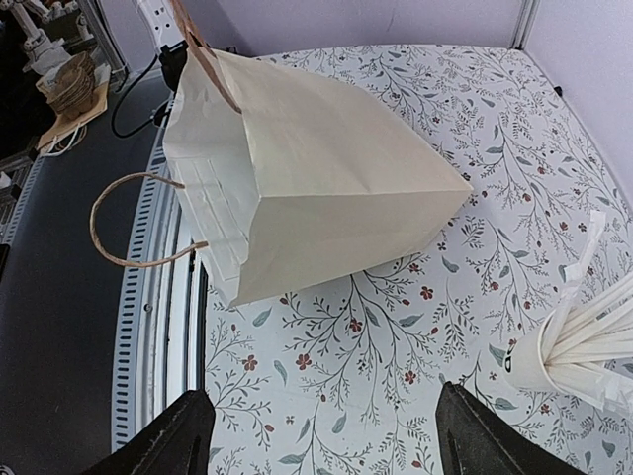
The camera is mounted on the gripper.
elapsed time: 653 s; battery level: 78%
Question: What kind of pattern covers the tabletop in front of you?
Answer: It has a floral pattern of thin branching stems with small flowers and leaves.

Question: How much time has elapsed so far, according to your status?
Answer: 653 seconds

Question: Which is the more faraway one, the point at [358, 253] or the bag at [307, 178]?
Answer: the point at [358, 253]

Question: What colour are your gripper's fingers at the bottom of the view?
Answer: Black

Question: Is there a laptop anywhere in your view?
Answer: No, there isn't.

